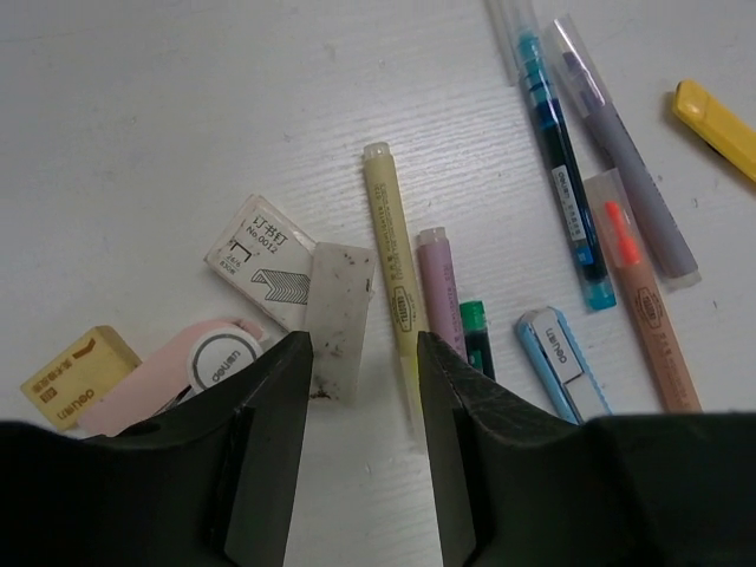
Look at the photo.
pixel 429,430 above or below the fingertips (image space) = Below
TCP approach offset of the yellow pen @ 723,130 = 0.084 m
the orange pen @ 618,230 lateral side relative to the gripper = Right
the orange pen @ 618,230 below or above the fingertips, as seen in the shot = Above
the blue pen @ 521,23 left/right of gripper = Right
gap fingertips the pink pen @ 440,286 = 0.041 m
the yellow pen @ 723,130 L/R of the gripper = Right
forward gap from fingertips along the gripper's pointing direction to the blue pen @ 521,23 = 0.117 m
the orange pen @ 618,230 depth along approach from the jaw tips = 0.051 m
